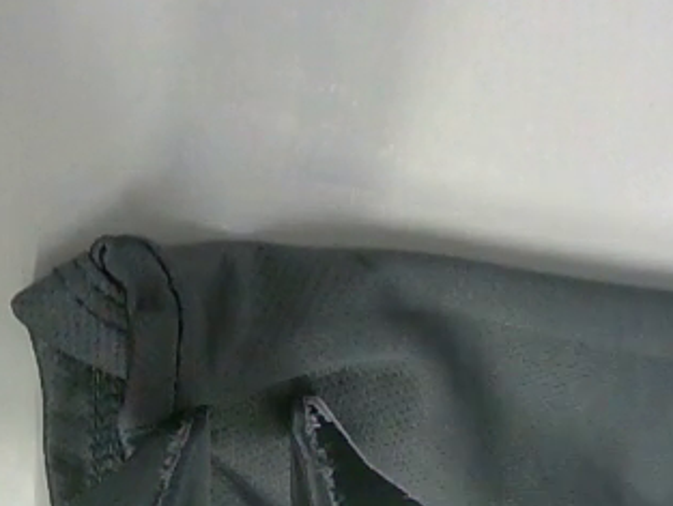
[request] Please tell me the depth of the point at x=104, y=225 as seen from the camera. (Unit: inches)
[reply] 5.0 inches.
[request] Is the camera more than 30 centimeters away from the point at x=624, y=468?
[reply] No.
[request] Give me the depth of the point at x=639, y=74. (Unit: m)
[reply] 0.146 meters.
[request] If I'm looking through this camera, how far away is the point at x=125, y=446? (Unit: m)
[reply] 0.136 meters.
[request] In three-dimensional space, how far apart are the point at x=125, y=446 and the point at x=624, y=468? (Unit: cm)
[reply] 11.0 centimeters.
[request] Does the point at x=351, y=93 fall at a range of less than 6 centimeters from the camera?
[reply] No.
